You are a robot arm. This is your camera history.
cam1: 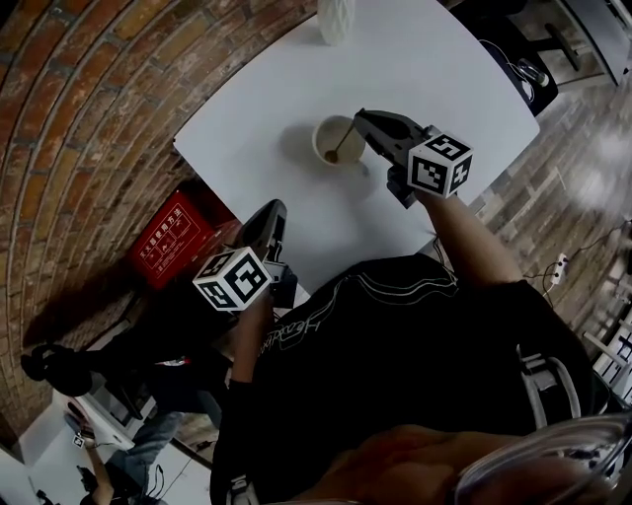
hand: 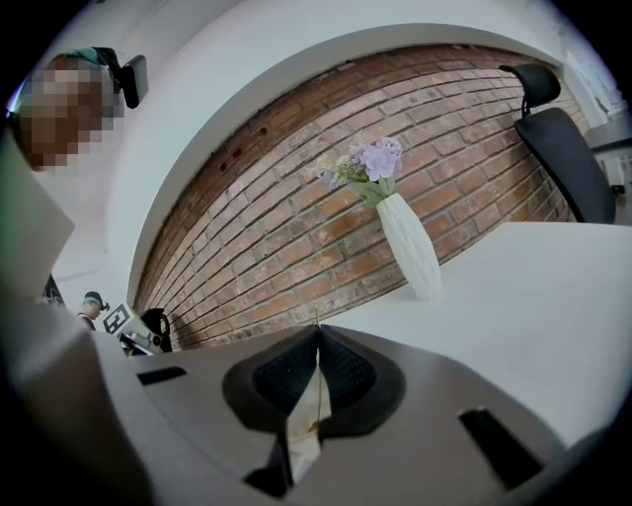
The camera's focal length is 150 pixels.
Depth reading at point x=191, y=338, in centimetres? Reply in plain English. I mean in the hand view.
68.2 cm from the camera.
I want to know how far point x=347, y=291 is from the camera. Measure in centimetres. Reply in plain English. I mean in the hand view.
Its depth is about 40.8 cm.
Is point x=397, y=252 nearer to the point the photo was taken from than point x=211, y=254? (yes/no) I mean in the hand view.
Yes.
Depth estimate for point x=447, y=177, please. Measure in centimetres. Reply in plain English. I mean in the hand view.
30.2 cm, roughly.
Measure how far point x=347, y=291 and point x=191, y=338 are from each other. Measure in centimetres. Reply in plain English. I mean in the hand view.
Roughly 100.4 cm.
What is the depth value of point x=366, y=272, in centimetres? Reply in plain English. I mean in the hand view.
Somewhere near 38.8 cm.
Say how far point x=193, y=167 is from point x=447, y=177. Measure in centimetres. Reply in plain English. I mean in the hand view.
83.1 cm
